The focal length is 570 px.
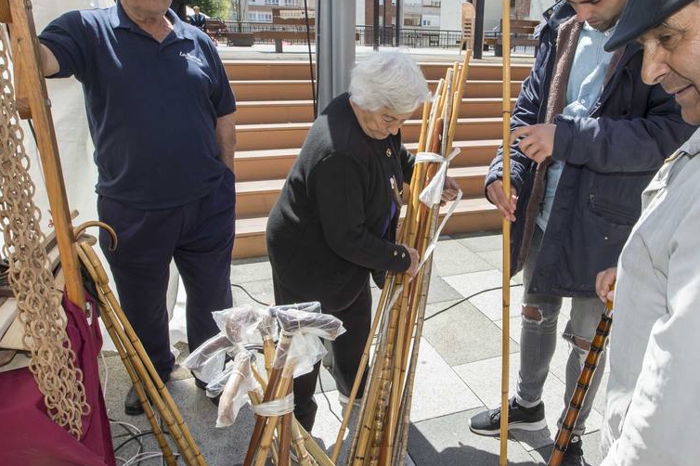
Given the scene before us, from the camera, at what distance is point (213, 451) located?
95.5 inches

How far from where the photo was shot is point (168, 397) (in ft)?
6.68

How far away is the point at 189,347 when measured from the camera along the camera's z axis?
2838 millimetres

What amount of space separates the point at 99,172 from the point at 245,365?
1510 millimetres

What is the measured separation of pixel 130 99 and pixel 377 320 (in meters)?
1.21

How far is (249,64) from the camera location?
6298 mm

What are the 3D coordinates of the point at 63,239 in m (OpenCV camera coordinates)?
(-0.67, 0.01, 1.41)

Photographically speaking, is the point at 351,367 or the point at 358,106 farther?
the point at 351,367

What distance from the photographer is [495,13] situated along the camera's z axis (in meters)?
17.9

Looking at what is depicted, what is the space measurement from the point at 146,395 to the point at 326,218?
3.13 ft

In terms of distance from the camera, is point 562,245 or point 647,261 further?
point 562,245

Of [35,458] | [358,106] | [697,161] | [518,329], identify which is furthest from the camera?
[518,329]

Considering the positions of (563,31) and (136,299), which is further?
(136,299)

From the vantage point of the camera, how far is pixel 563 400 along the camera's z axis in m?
2.61

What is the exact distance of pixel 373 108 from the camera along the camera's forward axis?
177 cm

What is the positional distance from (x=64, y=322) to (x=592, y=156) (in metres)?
1.51

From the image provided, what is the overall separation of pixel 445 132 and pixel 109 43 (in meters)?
1.25

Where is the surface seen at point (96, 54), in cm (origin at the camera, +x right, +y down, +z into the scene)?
(-90, -64, 214)

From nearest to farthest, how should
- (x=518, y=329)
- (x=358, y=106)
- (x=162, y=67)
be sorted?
1. (x=358, y=106)
2. (x=162, y=67)
3. (x=518, y=329)

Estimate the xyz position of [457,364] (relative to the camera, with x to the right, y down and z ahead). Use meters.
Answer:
(0.58, 0.70, 3.02)

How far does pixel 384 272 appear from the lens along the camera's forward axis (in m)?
2.00

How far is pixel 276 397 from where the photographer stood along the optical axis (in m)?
1.14

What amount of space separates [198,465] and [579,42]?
207 centimetres
